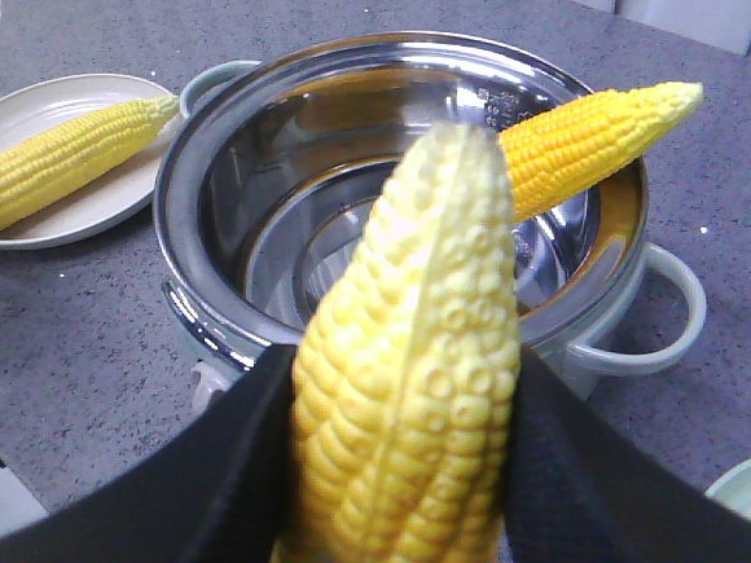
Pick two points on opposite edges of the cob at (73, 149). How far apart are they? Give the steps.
Actual size ~ 4.6 cm
Opposite edges: (60, 124), (90, 180)
Size in pixels = sqrt((90 - 60)**2 + (180 - 124)**2) = 64 px
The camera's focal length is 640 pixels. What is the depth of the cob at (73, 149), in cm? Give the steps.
Depth = focal length * actual size / size in pixels = 640 * 4.6 / 64 = 46.0 cm
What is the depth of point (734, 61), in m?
0.598
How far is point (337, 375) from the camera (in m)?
0.095
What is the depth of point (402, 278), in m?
0.094
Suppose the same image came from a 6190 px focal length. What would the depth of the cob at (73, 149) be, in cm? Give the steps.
Depth = focal length * actual size / size in pixels = 6190 * 4.6 / 64 = 444.9 cm
